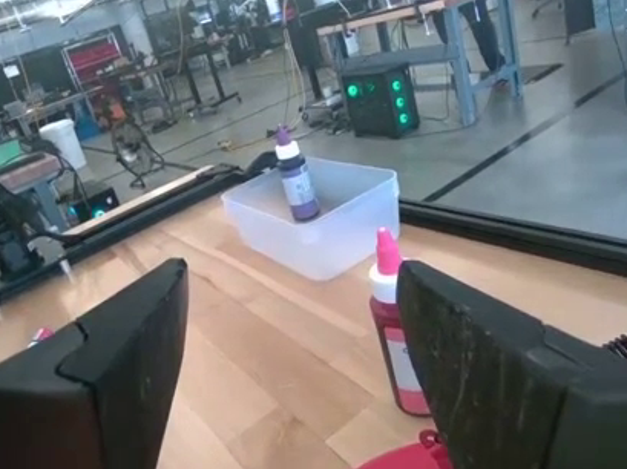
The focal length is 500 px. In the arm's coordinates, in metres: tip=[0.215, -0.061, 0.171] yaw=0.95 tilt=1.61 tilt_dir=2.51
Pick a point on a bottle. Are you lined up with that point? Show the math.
Bottle: at (410, 397)
Spot straight below the gripper: below the picture
Gap right in the picture ≈ 0.033 m
Gap up in the picture ≈ 0.151 m
Picture right, in the arm's axes = (cos(yaw), sin(yaw)) = (cos(0.95), sin(0.95)) = (0.582, 0.813)
Picture up, in the arm's axes = (-sin(yaw), cos(yaw)) = (-0.813, 0.582)
Move = gap right · picture right + gap up · picture up = 0.033 · (0.582, 0.813) + 0.151 · (-0.813, 0.582) = (-0.104, 0.115) m
Goal = tip + move = (0.215, -0.061) + (-0.104, 0.115) = (0.111, 0.054) m
Length of the move = √((-0.104)² + 0.115²) = 0.155 m
Lined up (within 0.02 m)? 0.155 ≥ 0.02, so no
